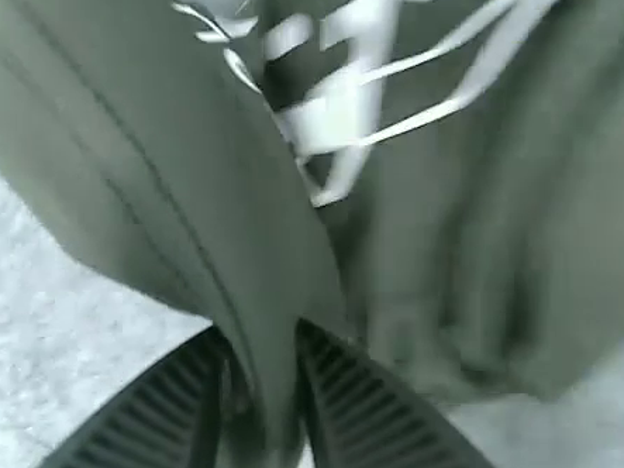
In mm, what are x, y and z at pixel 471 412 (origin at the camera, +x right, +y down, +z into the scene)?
(57, 64, 231)

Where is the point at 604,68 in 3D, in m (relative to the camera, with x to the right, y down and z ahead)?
(0.088, -0.050, 0.194)

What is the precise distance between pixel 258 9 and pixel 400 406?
0.129m

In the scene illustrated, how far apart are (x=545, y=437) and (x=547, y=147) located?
109mm

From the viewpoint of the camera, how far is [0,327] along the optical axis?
22.3 centimetres

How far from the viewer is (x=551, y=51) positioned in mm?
192

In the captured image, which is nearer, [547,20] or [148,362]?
[547,20]

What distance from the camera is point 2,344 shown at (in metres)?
0.225

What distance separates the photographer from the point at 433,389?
0.209 m

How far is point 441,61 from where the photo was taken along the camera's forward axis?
0.185m

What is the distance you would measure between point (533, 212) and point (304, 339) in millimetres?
101

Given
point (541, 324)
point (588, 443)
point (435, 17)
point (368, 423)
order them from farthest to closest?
point (588, 443)
point (541, 324)
point (435, 17)
point (368, 423)

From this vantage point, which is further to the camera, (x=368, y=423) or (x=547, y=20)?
(x=547, y=20)

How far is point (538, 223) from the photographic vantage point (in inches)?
7.77

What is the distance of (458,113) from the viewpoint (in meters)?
0.190

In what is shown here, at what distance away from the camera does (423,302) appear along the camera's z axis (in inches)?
8.03

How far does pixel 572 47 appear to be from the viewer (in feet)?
0.630

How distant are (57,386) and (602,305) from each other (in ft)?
0.630

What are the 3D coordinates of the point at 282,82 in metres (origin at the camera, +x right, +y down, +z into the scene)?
(-0.009, -0.044, 0.184)

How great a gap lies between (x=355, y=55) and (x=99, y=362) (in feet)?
0.455

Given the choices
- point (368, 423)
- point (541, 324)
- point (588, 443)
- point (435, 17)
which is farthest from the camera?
point (588, 443)

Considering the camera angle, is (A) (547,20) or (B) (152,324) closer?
(A) (547,20)

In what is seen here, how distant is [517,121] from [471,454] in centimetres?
12.4
